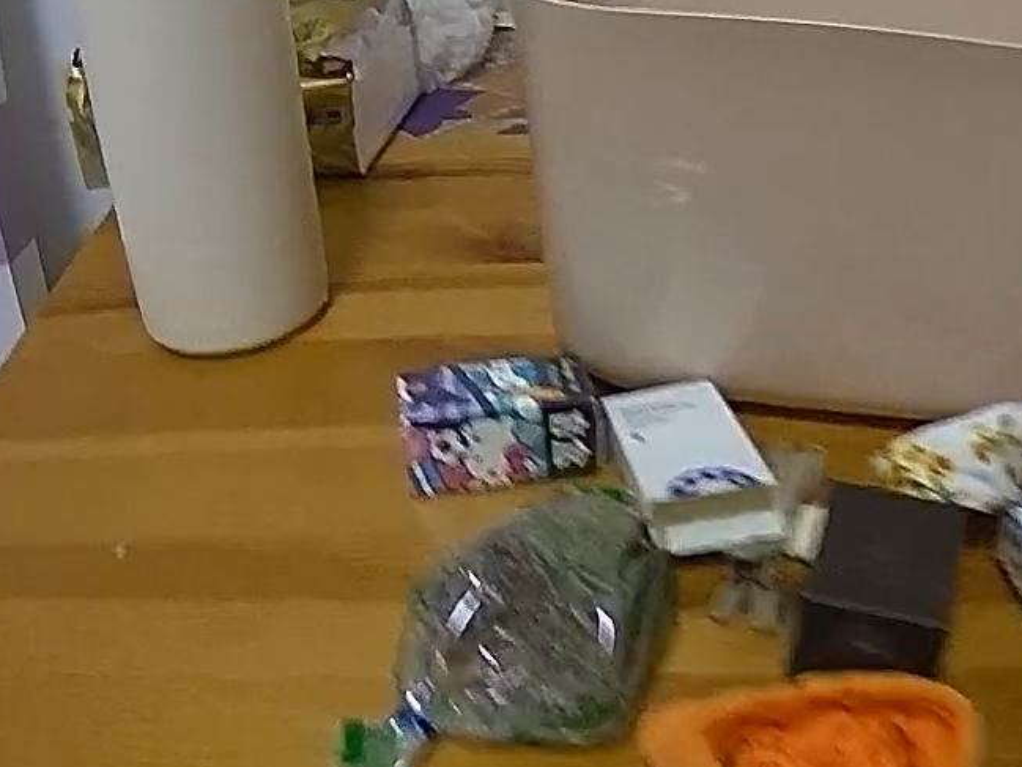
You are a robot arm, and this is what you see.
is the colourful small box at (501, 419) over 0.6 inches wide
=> yes
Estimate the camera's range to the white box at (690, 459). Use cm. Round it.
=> ~27 centimetres
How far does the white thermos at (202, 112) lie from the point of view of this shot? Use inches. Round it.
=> ~12 inches
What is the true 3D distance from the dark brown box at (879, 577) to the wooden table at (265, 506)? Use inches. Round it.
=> ~6 inches
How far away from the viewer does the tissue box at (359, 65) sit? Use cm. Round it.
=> ~44 centimetres
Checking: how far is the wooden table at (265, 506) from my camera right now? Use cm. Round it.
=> ~30 centimetres
